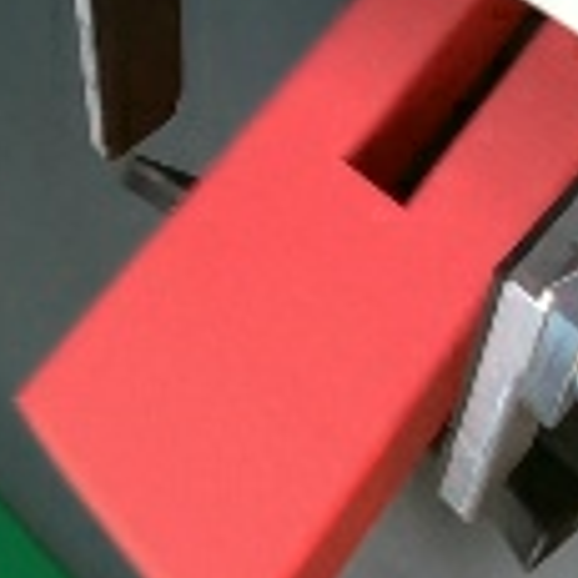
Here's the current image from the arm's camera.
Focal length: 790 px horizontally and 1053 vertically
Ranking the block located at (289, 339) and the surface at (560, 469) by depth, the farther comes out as the surface at (560, 469).
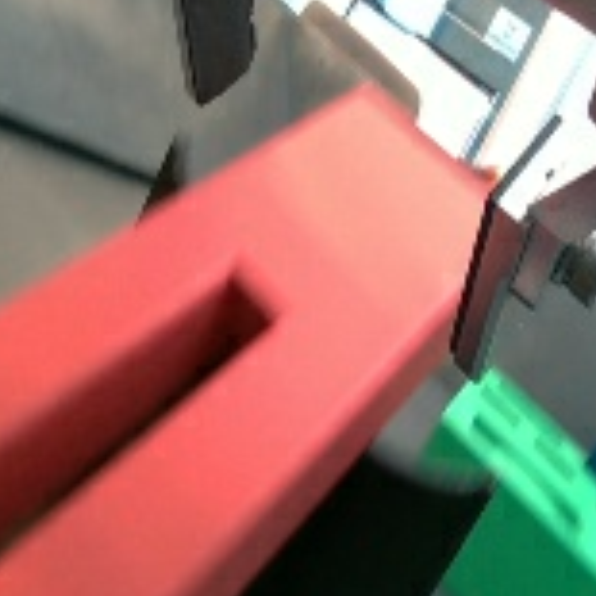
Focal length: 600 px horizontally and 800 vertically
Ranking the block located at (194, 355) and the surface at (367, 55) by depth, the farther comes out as the surface at (367, 55).
